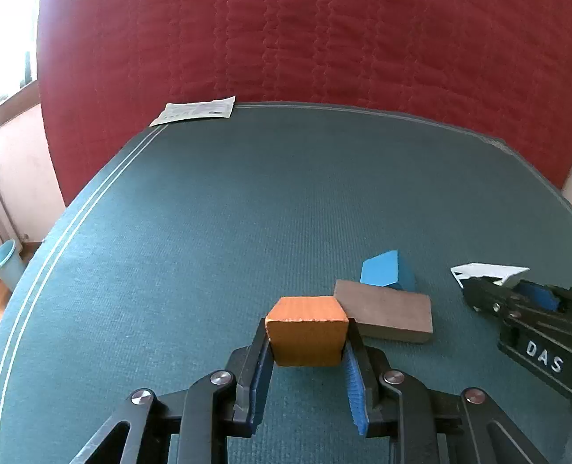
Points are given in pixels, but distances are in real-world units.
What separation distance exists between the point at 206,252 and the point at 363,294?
112 mm

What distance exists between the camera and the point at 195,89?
0.492m

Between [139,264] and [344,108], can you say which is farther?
[344,108]

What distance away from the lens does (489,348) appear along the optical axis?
122 mm

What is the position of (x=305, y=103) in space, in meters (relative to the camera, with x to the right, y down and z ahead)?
(0.035, -0.260, 0.503)

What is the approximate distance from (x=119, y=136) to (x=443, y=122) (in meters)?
0.760

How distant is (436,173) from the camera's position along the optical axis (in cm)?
29.7

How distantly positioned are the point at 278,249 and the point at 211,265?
1.88 inches

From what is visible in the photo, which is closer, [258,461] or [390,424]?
[390,424]

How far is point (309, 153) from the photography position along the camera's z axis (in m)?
0.318

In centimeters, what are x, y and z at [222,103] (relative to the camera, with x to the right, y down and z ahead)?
(-12.3, -24.3, 46.5)

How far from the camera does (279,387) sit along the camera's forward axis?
11.7 cm

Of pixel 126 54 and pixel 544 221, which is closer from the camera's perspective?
pixel 544 221

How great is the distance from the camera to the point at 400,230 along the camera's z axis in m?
0.209

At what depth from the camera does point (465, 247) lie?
0.636ft

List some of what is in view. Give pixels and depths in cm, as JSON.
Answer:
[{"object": "brown slab", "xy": [385, 309], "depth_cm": 13.5}, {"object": "orange block", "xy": [307, 334], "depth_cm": 9.6}]

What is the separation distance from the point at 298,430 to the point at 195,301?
9.5cm

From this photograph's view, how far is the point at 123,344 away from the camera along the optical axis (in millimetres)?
130
